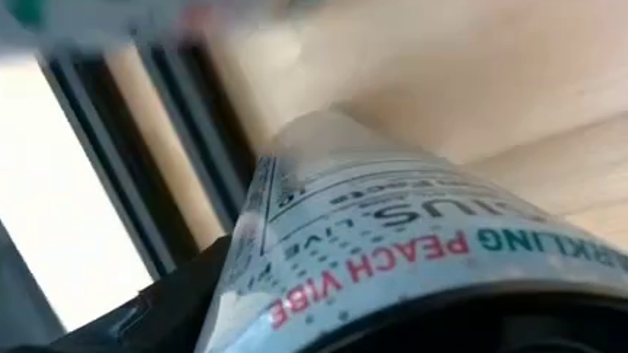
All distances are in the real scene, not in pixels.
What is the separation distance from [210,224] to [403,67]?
0.121 meters

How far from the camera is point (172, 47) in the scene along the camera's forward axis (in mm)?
195

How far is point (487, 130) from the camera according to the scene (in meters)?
0.173

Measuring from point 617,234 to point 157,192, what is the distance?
19.9 centimetres

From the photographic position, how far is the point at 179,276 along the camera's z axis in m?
0.083

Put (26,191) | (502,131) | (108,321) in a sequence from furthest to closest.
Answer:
(26,191)
(502,131)
(108,321)

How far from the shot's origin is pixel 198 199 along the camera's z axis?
231 millimetres

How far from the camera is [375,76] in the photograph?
0.181m

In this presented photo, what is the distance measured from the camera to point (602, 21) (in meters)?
0.149

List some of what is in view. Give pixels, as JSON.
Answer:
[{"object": "silver-white soda can", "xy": [423, 247]}]

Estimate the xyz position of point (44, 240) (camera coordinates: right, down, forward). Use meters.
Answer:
(-0.166, 0.039, 0.285)

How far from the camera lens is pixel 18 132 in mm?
261

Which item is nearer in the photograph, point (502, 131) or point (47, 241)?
point (502, 131)

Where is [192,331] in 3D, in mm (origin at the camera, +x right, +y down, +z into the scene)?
(-18, 23, 69)

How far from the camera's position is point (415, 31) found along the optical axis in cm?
17.0

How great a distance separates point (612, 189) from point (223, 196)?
0.501 feet

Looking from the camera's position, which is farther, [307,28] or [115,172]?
[115,172]

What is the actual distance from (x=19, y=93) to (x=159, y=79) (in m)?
0.102
